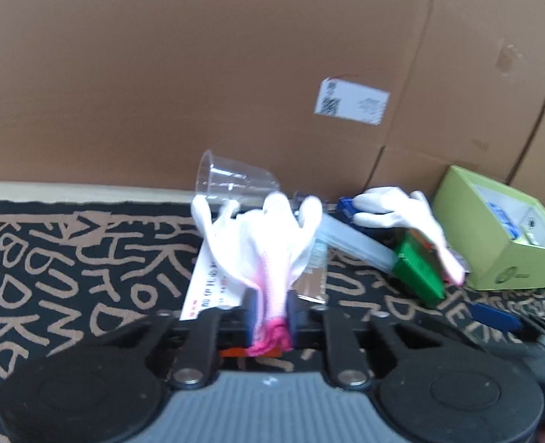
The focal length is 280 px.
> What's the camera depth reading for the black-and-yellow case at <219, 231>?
There isn't a black-and-yellow case in this view.
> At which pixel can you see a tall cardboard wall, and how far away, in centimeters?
<194, 78>, 23.6 centimetres
